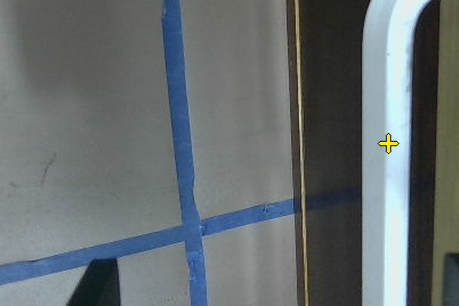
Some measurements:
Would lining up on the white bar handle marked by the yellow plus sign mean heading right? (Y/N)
Y.
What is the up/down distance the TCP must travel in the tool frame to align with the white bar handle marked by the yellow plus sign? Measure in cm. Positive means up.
4.1
